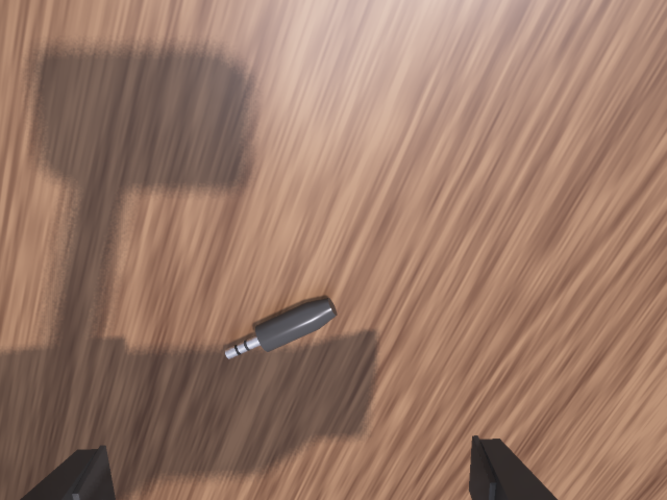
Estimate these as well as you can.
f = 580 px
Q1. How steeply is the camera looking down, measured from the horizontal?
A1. approx. 64 degrees

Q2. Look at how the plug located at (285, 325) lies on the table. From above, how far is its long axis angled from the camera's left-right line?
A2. approx. 27 degrees

